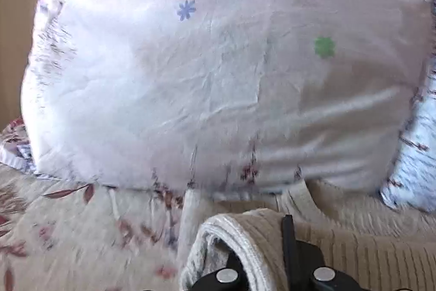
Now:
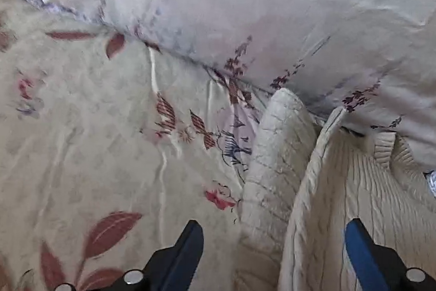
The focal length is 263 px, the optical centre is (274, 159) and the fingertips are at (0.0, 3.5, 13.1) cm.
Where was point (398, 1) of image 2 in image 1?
[227, 98]
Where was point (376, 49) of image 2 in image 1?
[232, 138]
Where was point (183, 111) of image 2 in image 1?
[135, 226]
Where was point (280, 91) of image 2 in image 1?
[187, 193]
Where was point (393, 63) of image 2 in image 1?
[253, 140]
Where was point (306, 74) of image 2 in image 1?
[202, 174]
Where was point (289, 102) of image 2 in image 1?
[192, 198]
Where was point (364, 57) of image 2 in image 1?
[229, 147]
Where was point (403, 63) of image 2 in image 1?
[260, 136]
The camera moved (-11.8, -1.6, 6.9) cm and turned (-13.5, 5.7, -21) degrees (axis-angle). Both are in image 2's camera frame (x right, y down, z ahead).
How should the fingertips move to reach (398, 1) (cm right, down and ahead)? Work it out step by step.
Match in image 1: (227, 98)
Lens distortion: too large to triangulate
Depth by eye ~ 14.3 cm
Right of the camera ~ 8.5 cm
Down from the camera ~ -10.9 cm
Offset = (right, down, depth) - fingertips = (8.5, -10.9, 14.3) - (0.0, 3.5, 13.1) = (8.5, -14.4, 1.2) cm
Between the fingers? no
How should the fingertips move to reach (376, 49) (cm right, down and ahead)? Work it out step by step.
Match in image 1: (232, 138)
Lens distortion: too large to triangulate
Depth by eye ~ 17.0 cm
Right of the camera ~ 7.4 cm
Down from the camera ~ -8.0 cm
Offset = (right, down, depth) - fingertips = (7.4, -8.0, 17.0) - (0.0, 3.5, 13.1) = (7.4, -11.5, 3.9) cm
Between the fingers? no
